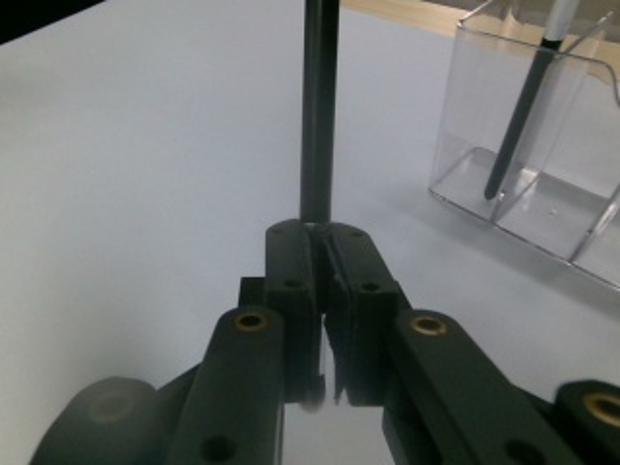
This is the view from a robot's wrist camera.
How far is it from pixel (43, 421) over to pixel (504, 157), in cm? ~25.1 centimeters
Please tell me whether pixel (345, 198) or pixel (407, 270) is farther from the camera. pixel (345, 198)
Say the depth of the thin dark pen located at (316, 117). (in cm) ~8.0 centimeters
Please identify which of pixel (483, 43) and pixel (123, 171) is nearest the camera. pixel (483, 43)
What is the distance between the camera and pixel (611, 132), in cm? ~17.2 centimeters
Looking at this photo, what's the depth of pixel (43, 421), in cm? ~18.4 centimeters
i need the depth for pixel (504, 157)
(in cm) ~21.1 centimeters
